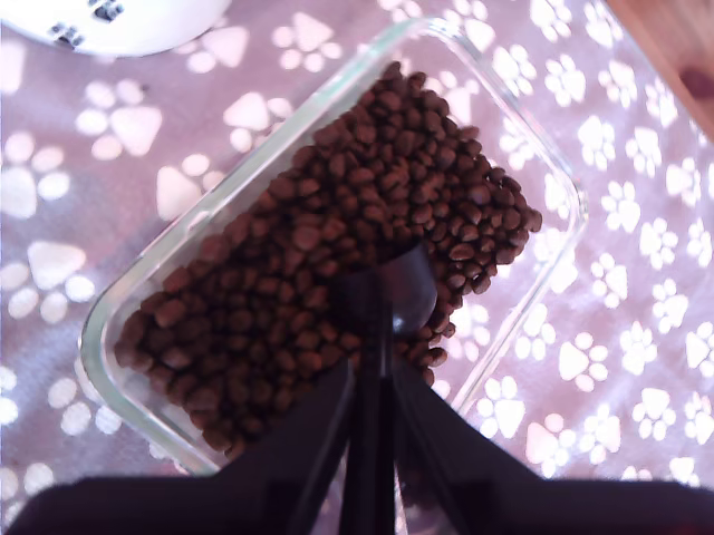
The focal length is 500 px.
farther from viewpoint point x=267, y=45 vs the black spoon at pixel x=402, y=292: point x=267, y=45
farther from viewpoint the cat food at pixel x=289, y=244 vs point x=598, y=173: point x=598, y=173
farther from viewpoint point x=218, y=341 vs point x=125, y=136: point x=125, y=136
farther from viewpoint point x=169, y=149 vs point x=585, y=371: point x=585, y=371
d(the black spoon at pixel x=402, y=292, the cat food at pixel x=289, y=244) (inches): 1.8
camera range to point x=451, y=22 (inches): 11.0
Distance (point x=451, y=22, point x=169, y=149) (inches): 6.7
